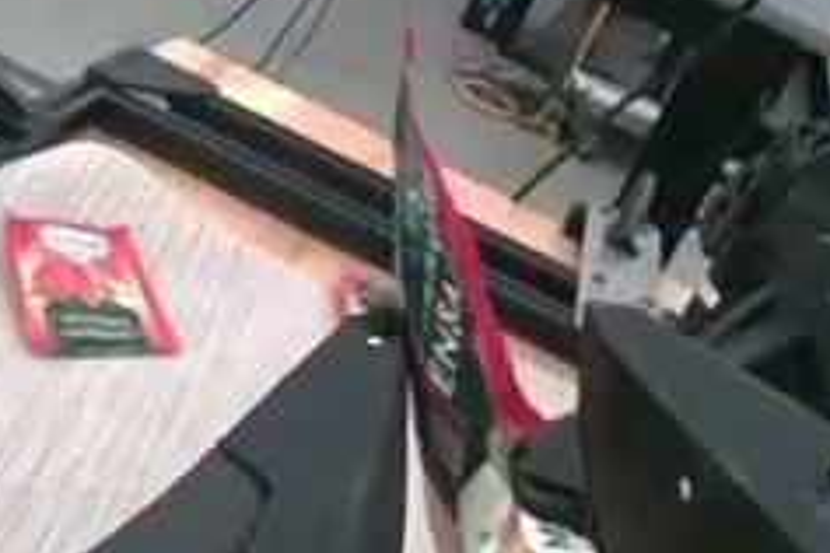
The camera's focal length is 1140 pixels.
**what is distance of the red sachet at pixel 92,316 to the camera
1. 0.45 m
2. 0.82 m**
1

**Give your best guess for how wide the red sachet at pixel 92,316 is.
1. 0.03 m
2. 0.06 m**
2

